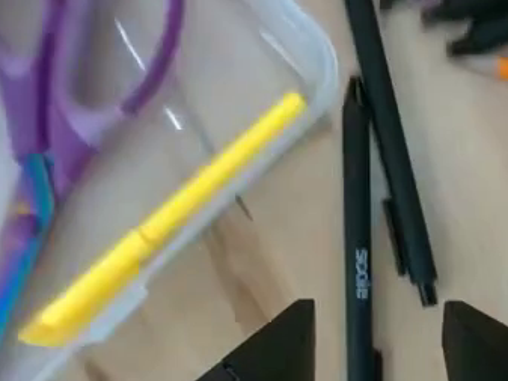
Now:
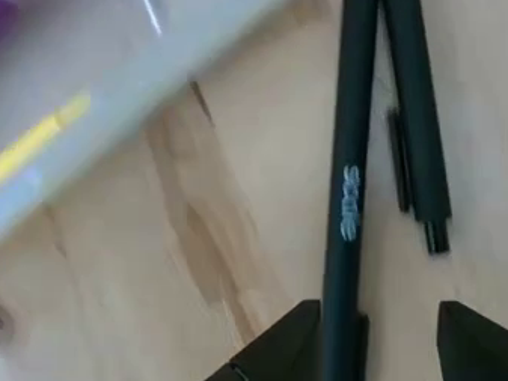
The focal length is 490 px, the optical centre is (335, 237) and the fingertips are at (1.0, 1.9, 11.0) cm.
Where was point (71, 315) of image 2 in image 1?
[156, 371]
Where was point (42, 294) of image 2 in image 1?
[133, 358]
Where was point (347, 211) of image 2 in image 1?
[360, 281]
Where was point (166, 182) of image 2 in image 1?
[221, 271]
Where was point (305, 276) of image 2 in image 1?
[331, 328]
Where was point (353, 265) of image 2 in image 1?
[368, 320]
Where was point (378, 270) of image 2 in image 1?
[386, 322]
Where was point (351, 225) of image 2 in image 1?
[364, 289]
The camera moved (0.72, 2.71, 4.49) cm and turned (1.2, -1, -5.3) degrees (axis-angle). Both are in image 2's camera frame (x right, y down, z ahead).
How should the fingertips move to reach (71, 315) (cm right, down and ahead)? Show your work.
Same point in image 1: (156, 371)
Lens distortion: small
With the camera's turn undone = (156, 371) rotated by (-1.2, 1, 5.3) degrees = (153, 364)
Shift in x = 153 - 71 = 82 px
Pixels from centre = 153 - 335 = -182 px
Depth = (focal length * move right - pixels from centre * move ahead) / shift = (490 * 0.72 - (-182) * 4.49) / 82 = (352.8 - (-817.18)) / 82 = 1169.98 / 82 = 14.3 cm
Right of the camera = (x - centre x) * depth / focal length = (71 - 335) * 14.3 / 490 = -7.7 cm
Down from the camera = (y - centre y) * depth / focal length = (315 - 237) * 14.3 / 490 = 2.3 cm
Offset = (right, down, depth) - fingertips = (-7.7, 2.3, 14.3) - (1.0, 1.9, 11.0) = (-8.7, 0.4, 3.3) cm
Between the fingers? no
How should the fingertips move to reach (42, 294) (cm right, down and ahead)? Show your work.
Same point in image 1: (133, 358)
Lens distortion: small
With the camera's turn undone = (133, 358) rotated by (-1.2, 1, 5.3) degrees = (131, 349)
Shift in x = 131 - 42 = 89 px
Pixels from centre = 131 - 335 = -204 px
Depth = (focal length * move right - pixels from centre * move ahead) / shift = (490 * 0.72 - (-204) * 4.49) / 89 = (352.8 - (-915.96)) / 89 = 1268.76 / 89 = 14.3 cm
Right of the camera = (x - centre x) * depth / focal length = (42 - 335) * 14.3 / 490 = -8.6 cm
Down from the camera = (y - centre y) * depth / focal length = (294 - 237) * 14.3 / 490 = 1.7 cm
Offset = (right, down, depth) - fingertips = (-8.6, 1.7, 14.3) - (1.0, 1.9, 11.0) = (-9.6, -0.2, 3.3) cm
Between the fingers? no
